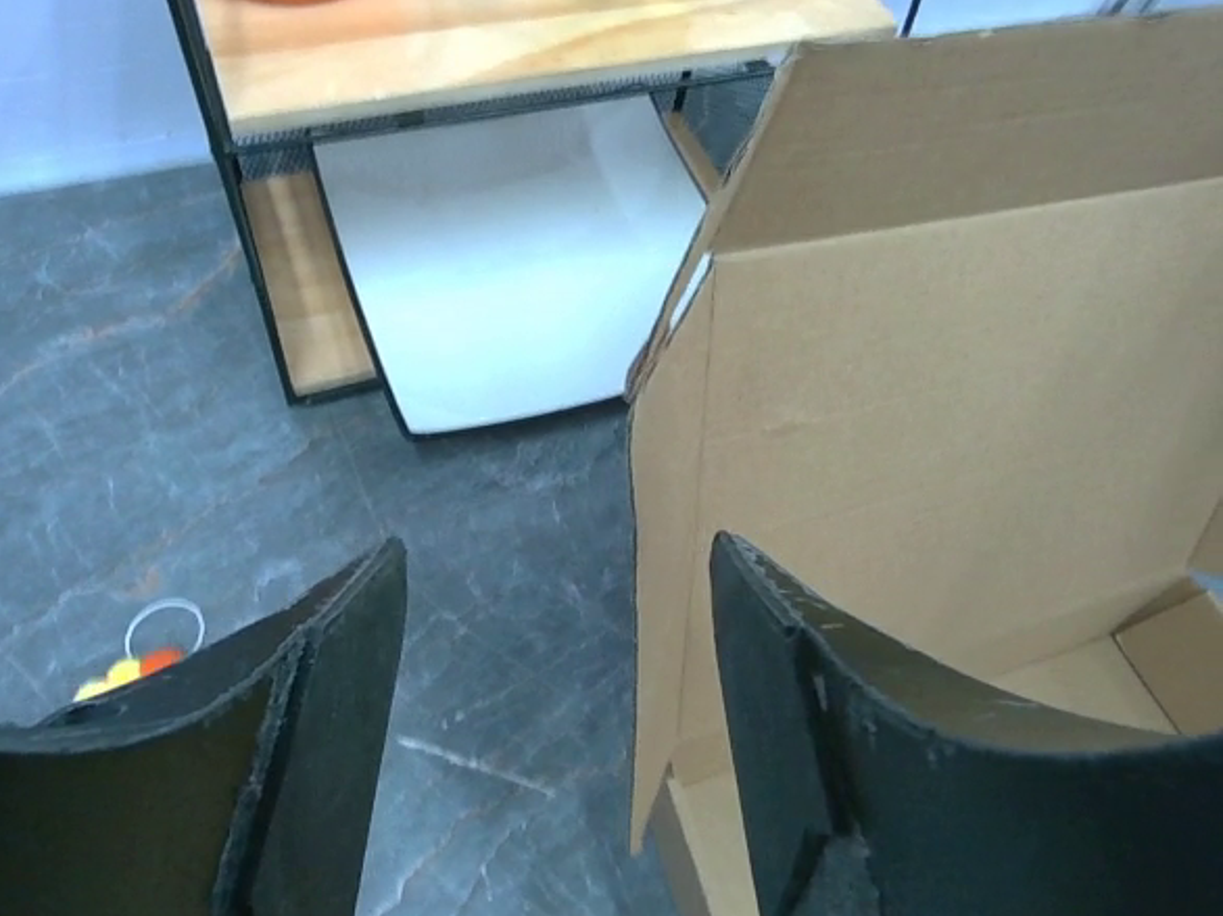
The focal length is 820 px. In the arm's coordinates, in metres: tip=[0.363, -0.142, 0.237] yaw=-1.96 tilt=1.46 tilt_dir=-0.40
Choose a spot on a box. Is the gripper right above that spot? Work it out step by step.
Box: at (969, 222)
Spot straight below the gripper: (513, 798)
Error right in the image ≈ 0.104 m
Error up in the image ≈ 0.095 m
Image right, in the arm's axes = (cos(yaw), sin(yaw)) = (cos(-1.96), sin(-1.96)) = (-0.379, -0.925)
Image up, in the arm's axes = (-sin(yaw), cos(yaw)) = (0.925, -0.379)
Move = error right * image right + error up * image up = 0.104 * (-0.379, -0.925) + 0.095 * (0.925, -0.379) = (0.048, -0.132) m
Goal = tip + move = (0.363, -0.142) + (0.048, -0.132) = (0.411, -0.274) m
Distance to move = sqrt(0.048^2 + (-0.132)^2) = 0.140 m
Lined up (within 0.02 m)? 0.140 >= 0.02, so no
